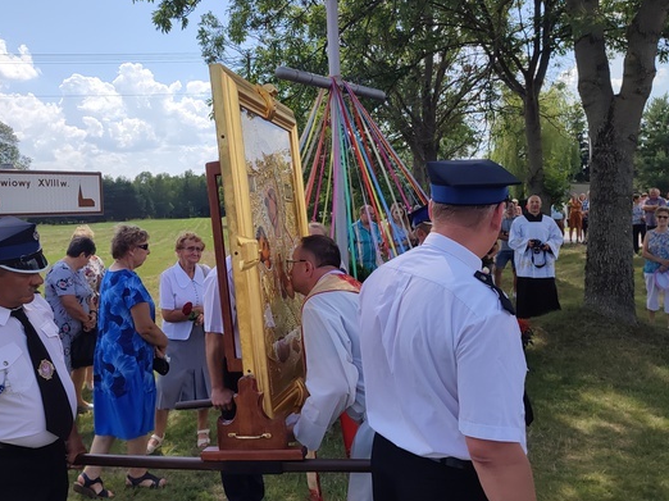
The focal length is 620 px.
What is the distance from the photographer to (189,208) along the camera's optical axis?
73771 millimetres

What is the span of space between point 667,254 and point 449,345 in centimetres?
880

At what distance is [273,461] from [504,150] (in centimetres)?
2885

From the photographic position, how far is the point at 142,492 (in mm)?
4790

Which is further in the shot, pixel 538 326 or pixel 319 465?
pixel 538 326

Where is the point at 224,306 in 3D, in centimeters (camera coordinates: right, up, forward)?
(-42, -22, 241)

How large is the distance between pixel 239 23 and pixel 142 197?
219 ft

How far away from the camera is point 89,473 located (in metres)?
4.70

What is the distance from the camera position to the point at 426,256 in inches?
74.7

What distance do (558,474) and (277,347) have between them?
3310 millimetres

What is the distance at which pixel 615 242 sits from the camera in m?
8.79

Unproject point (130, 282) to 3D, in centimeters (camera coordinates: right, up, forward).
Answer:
(-148, -23, 446)

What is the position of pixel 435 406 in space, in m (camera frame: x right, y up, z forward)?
(0.29, -0.45, 1.83)

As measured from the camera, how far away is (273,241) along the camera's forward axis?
276cm

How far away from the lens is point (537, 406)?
6.39 meters

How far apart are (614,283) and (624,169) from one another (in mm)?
1582

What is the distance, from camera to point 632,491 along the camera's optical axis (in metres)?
4.67

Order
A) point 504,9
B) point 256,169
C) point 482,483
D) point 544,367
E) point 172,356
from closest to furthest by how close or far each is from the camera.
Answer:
1. point 482,483
2. point 256,169
3. point 172,356
4. point 544,367
5. point 504,9

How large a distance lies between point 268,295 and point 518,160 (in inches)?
1124

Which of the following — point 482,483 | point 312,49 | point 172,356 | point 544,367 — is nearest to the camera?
point 482,483

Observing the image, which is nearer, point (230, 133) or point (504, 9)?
point (230, 133)

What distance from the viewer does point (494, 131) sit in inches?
765

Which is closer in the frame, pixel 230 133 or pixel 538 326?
pixel 230 133
